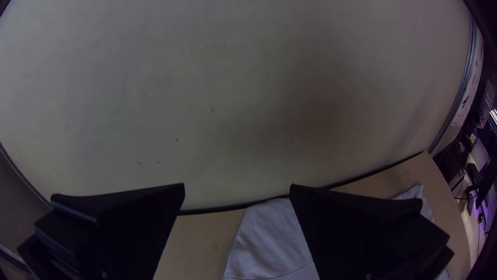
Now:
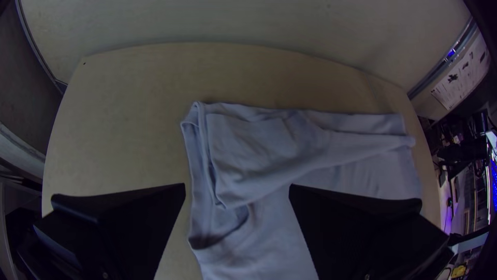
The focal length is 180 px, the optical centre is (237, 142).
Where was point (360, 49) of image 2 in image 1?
[386, 150]
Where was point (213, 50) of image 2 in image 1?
[224, 224]
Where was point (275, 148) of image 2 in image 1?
out of view
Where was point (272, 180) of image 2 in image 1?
out of view
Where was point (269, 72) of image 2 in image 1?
[291, 241]
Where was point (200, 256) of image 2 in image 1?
out of view
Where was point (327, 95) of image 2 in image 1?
hidden
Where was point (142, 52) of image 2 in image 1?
hidden
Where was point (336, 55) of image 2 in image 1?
[362, 169]
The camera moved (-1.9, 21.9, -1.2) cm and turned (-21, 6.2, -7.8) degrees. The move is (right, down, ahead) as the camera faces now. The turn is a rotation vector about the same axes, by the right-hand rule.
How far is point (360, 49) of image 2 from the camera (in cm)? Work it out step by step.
In image 1: (386, 150)
Lens distortion: too large to triangulate
Depth by eye ≈ 38.9 cm
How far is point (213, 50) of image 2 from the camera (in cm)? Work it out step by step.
In image 1: (224, 224)
Lens distortion: too large to triangulate
Depth by eye ≈ 34.1 cm
